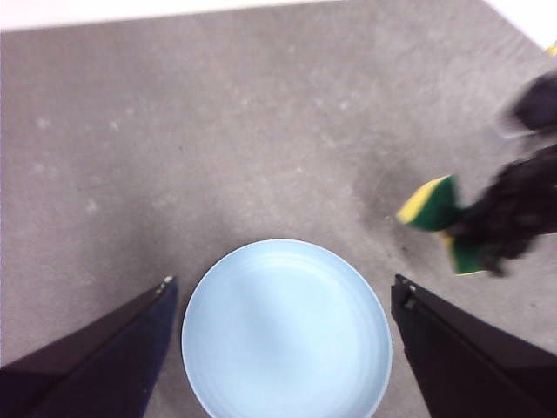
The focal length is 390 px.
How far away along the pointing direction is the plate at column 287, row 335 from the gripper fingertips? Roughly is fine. 212 mm
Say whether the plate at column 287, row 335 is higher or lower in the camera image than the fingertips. lower
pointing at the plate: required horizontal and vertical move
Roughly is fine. 2 mm to the right, 185 mm down
